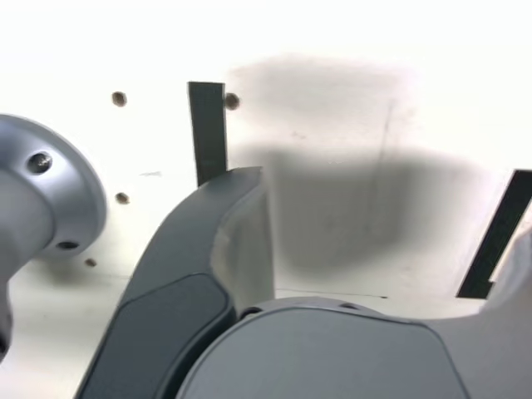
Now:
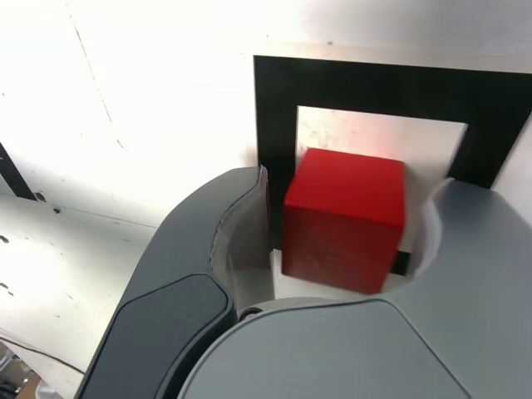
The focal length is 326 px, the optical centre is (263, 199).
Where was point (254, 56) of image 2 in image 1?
[515, 170]
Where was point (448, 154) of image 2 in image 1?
out of view
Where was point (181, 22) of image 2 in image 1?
[472, 150]
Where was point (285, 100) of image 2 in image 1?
[524, 194]
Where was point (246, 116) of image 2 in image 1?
[490, 205]
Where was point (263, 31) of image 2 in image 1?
[529, 156]
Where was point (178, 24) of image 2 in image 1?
[469, 151]
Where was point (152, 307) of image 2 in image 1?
on the gripper
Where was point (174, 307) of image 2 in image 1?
on the gripper
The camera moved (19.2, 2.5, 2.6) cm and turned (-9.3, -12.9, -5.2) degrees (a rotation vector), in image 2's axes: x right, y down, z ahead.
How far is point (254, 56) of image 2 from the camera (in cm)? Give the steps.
Same point in image 1: (515, 170)
Lens distortion: small
With the camera's turn undone = (515, 170) rotated by (9.3, 12.9, 5.2) degrees = (675, 135)
Parallax in x = 675 - 254 = 421 px
Pixels from centre = 675 - 263 = 412 px
Depth = (focal length × move right - pixels from centre × move ahead) / parallax = (326 × 19.2 - 412 × 2.6) / 421 = (6259.2 - 1071.2) / 421 = 5188 / 421 = 12.3 cm
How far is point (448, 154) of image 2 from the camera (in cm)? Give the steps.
Same point in image 1: out of view, so can't triangulate
Depth ≈ 12.3 cm
